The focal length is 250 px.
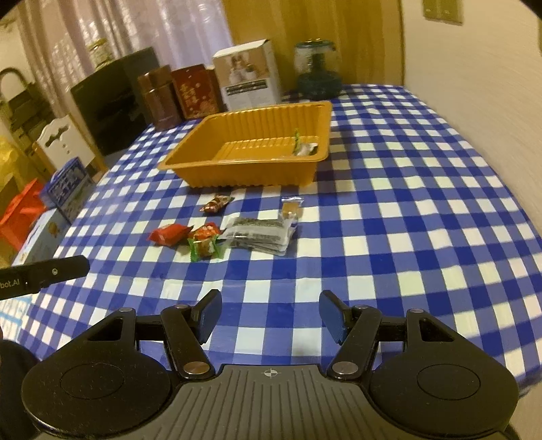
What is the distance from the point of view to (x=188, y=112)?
660mm

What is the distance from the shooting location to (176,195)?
42.7cm

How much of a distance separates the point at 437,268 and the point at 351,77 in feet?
2.175

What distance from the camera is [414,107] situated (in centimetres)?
50.9

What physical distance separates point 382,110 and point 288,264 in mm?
475

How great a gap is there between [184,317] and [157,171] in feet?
1.637

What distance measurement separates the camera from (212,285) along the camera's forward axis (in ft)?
0.935

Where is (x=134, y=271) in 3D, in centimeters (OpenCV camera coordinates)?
(-19.4, 5.2, 32.3)

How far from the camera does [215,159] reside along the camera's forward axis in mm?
490

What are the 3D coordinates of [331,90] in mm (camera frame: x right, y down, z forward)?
(160, -378, 577)

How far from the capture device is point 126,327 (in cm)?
7.0

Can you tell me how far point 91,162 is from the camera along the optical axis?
1.309m

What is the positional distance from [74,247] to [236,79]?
53.7 cm

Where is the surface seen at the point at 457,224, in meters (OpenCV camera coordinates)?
(0.245, -0.014, 0.268)

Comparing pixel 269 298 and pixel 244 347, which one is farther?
pixel 269 298

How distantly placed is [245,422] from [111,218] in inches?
19.32

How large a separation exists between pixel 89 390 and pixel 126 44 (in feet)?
6.199

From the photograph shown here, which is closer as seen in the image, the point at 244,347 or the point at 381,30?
the point at 244,347

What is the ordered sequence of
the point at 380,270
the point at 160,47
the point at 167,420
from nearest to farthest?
the point at 167,420 < the point at 380,270 < the point at 160,47

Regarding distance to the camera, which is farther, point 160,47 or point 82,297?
point 160,47

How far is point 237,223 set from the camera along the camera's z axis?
1.042 ft

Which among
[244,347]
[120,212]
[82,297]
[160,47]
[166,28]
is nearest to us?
[244,347]

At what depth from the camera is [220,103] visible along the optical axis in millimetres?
656
